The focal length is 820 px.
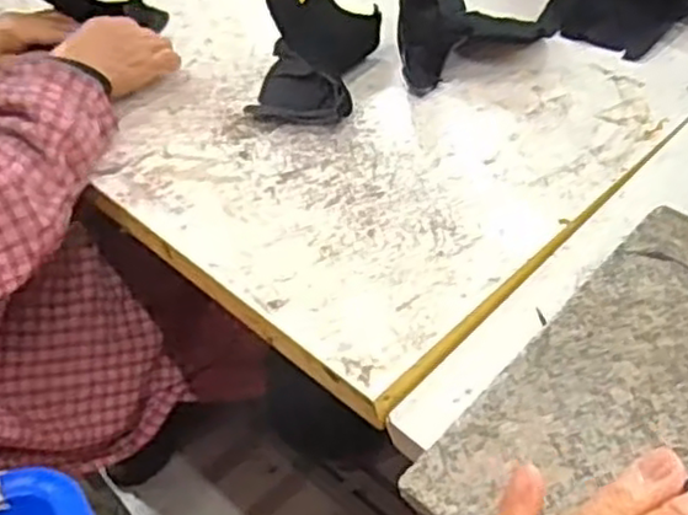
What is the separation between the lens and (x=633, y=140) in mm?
691

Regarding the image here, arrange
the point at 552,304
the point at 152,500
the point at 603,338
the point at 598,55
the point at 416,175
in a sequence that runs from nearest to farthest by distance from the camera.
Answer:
the point at 603,338, the point at 552,304, the point at 416,175, the point at 598,55, the point at 152,500

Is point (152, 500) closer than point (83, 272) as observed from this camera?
No

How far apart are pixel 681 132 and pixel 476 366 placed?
0.974 feet

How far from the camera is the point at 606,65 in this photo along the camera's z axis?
2.543 feet

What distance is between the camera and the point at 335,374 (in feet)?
1.908

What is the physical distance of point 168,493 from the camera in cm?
133.7

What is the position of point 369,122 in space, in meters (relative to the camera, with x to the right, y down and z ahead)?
(0.027, -0.127, 0.775)

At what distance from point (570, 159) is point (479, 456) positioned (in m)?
0.301

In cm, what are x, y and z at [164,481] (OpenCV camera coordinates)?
(-26.8, 34.7, 134.8)

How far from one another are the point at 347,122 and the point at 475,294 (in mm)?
252

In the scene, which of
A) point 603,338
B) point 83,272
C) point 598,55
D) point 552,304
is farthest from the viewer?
point 83,272

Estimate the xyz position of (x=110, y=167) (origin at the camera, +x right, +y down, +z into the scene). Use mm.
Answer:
(-202, -80, 788)

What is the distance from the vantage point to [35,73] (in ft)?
2.480

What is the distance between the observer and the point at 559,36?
0.818 meters

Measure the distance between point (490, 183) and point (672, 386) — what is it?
249 millimetres

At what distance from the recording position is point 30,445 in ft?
2.645

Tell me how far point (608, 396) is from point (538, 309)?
10.6 cm

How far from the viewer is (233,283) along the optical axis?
65.6 centimetres

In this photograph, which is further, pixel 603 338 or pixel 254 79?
pixel 254 79

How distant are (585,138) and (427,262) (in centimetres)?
19.8

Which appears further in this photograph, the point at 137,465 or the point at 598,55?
the point at 137,465

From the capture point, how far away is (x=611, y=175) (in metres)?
0.668
